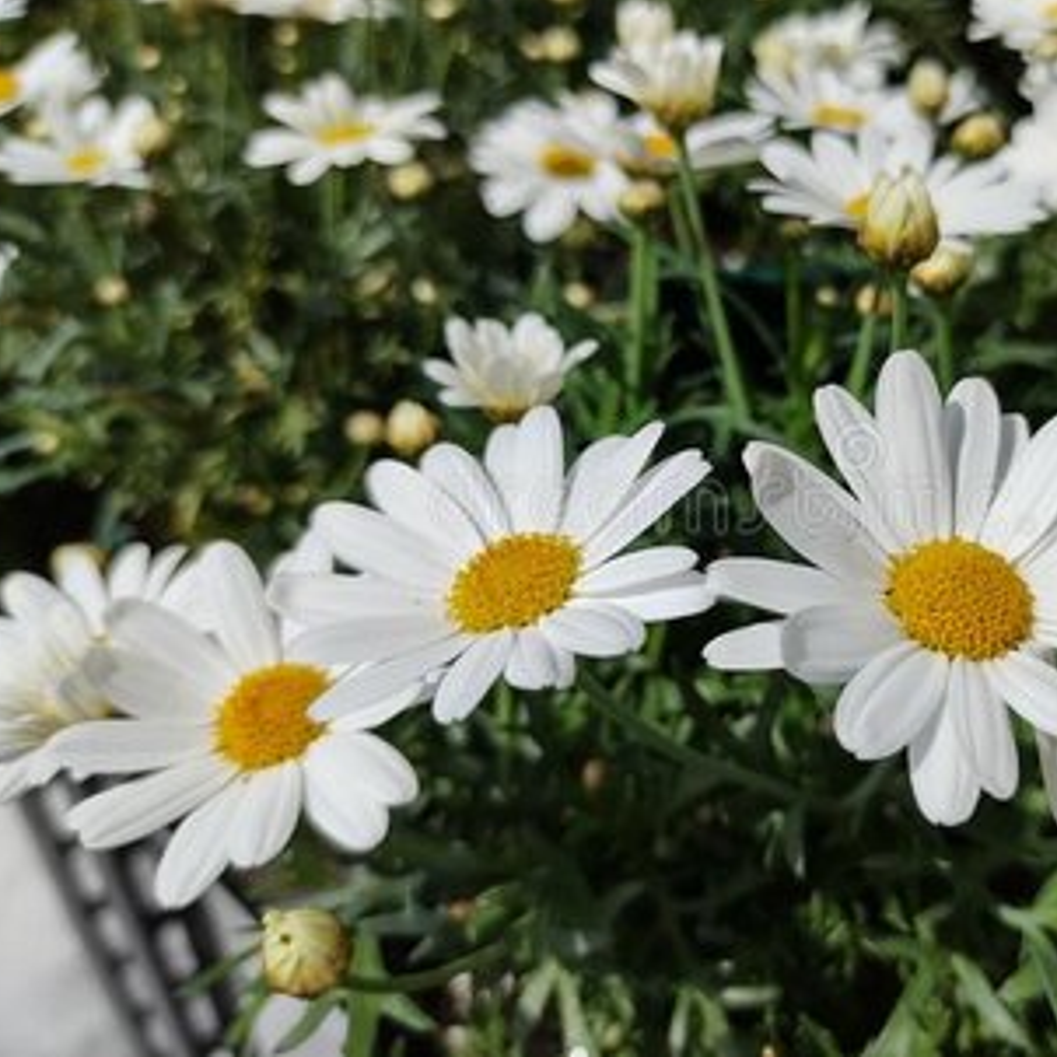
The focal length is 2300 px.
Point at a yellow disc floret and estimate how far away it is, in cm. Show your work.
Location: (960, 600)
Opposite edges: (890, 572), (1030, 628)
Size in the image = √((1030 − 890)² + (628 − 572)²) = 151 px
Physical size ≈ 1.5 cm
Depth = focal length × physical size / size in the image = 2300 × 1.5 / 151 = 22.8 cm
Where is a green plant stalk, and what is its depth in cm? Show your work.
Location: (712, 288)
Opposite edges: (677, 138), (743, 421)
Size in the image = √((743 − 677)² + (421 − 138)²) = 291 px
Physical size ≈ 3.8 cm
Depth = focal length × physical size / size in the image = 2300 × 3.8 / 291 = 30.0 cm
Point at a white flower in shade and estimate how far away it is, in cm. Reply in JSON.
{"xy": [964, 579], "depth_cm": 22.3}
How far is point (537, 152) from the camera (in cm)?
34.8
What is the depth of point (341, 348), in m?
0.385
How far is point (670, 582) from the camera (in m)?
0.223
